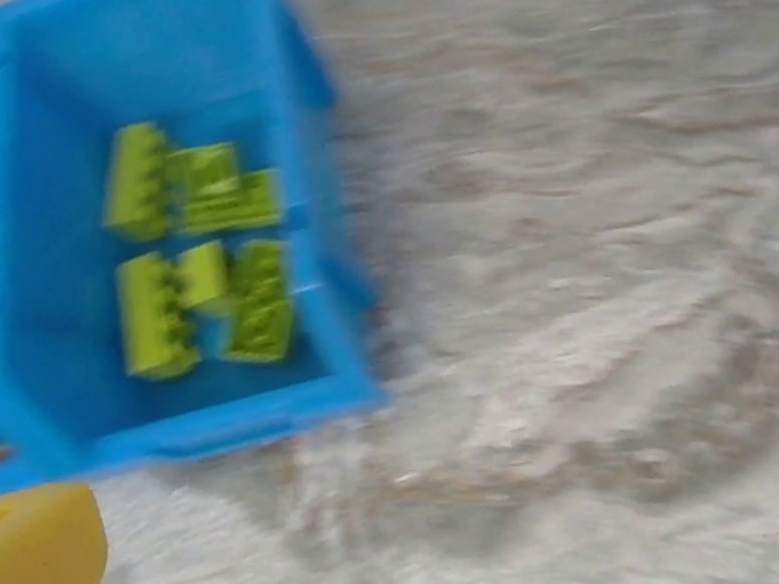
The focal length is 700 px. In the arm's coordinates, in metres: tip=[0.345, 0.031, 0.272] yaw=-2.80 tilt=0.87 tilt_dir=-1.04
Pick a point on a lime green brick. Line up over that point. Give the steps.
Lime green brick: pixel (140, 149)
Going straight down, the gripper lands at: (560, 535)
Error right in the image ~ -0.223 m
Error up in the image ~ 0.214 m
Image right, in the arm's axes = (cos(yaw), sin(yaw)) = (cos(-2.80), sin(-2.80)) = (-0.942, -0.335)
Image up, in the arm's axes = (-sin(yaw), cos(yaw)) = (0.335, -0.942)
Move = error right * image right + error up * image up = -0.223 * (-0.942, -0.335) + 0.214 * (0.335, -0.942) = (0.282, -0.127) m
Goal = tip + move = (0.345, 0.031) + (0.282, -0.127) = (0.627, -0.096) m
Length of the move = sqrt(0.282**2 + (-0.127)**2) = 0.309 m
Lined up before moving (within 0.02 m)? 0.309 >= 0.02, so no
